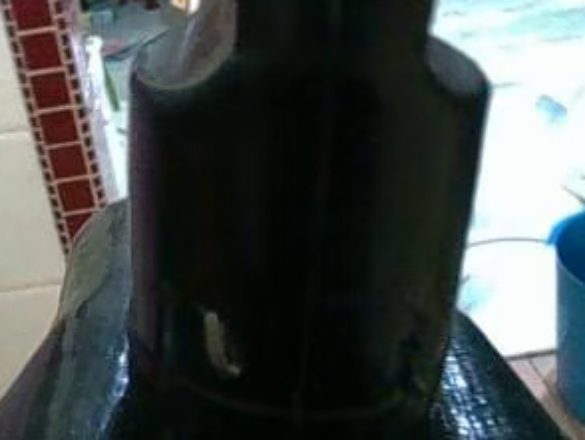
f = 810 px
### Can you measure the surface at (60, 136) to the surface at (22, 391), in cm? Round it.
~96 centimeters

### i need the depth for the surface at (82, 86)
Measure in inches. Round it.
~38 inches

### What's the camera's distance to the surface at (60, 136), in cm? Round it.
~98 centimeters

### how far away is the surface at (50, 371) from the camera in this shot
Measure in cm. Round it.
~6 centimeters

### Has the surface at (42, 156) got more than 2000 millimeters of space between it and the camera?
No

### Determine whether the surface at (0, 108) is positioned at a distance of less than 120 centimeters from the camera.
Yes

